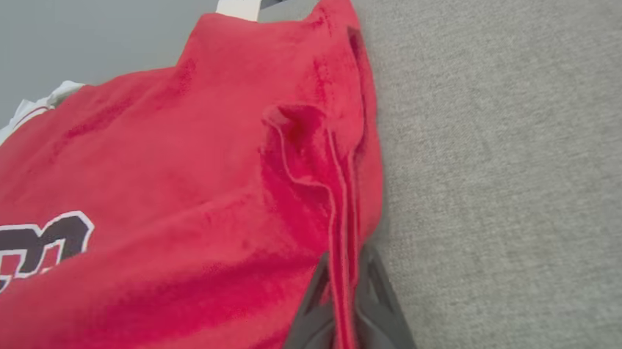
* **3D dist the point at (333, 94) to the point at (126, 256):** 0.100 m.
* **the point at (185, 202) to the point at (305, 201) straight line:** 0.060 m.
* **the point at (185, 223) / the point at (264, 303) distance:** 0.043 m.
